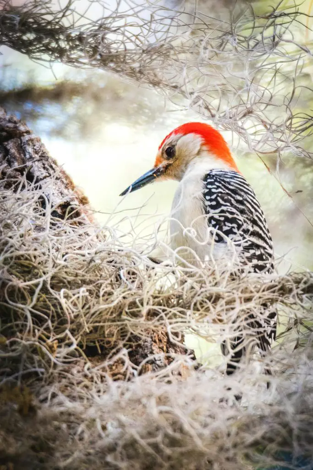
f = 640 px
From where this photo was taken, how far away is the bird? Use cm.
44.0 cm

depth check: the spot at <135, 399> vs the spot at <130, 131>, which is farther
The spot at <130, 131>

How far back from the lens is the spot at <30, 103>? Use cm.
51.1 cm

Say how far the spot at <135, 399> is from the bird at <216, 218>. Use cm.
15.8 cm

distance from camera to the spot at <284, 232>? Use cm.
51.4 cm

